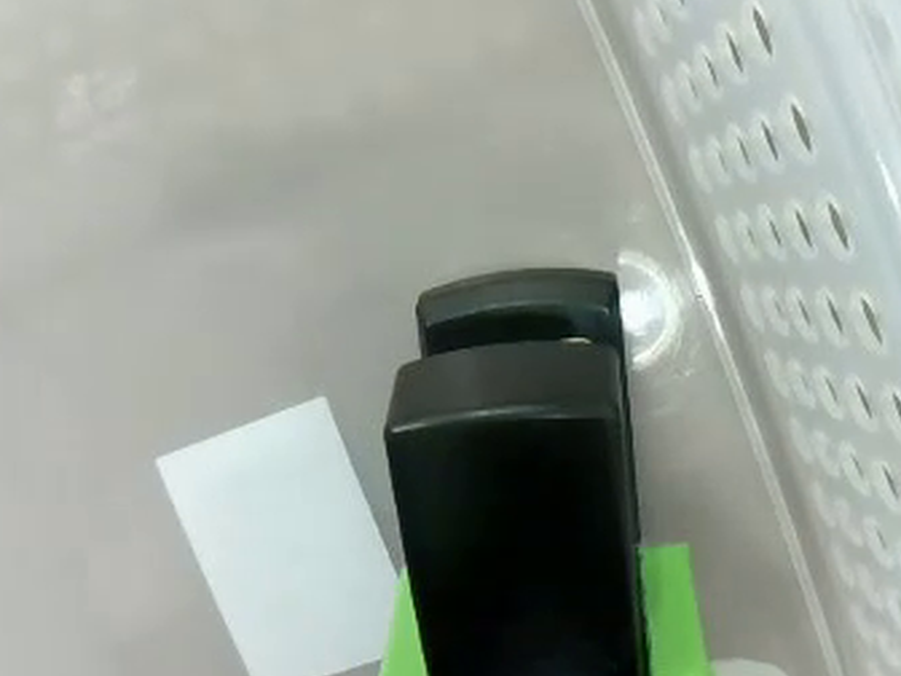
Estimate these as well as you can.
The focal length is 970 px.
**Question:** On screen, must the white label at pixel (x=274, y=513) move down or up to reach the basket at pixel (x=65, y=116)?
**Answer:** Up.

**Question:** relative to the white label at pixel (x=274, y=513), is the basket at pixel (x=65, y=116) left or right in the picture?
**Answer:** Left.

